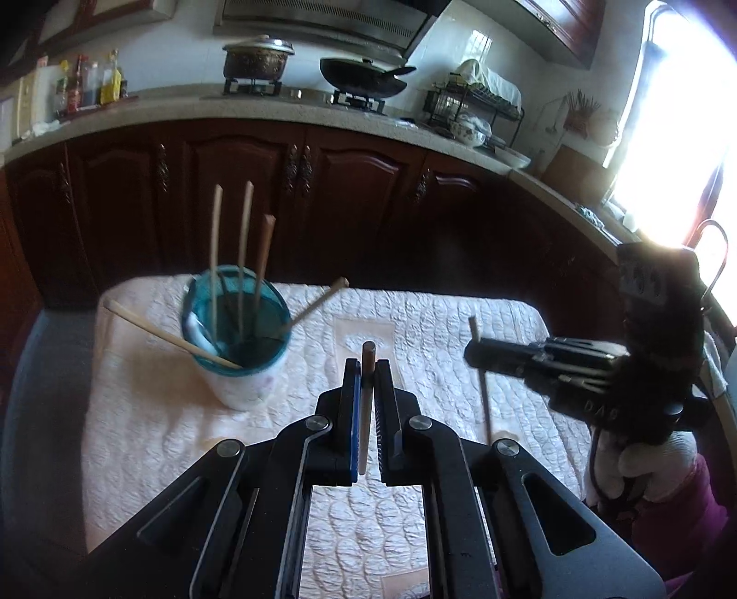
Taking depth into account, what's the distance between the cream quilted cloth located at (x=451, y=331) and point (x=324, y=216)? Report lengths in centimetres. 59.9cm
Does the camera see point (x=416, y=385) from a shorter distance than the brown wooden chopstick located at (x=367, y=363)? nope
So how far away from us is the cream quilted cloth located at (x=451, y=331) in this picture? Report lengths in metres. 0.497m
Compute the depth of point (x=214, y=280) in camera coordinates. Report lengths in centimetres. 28.2cm
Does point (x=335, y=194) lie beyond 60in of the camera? nope
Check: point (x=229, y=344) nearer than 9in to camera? nope
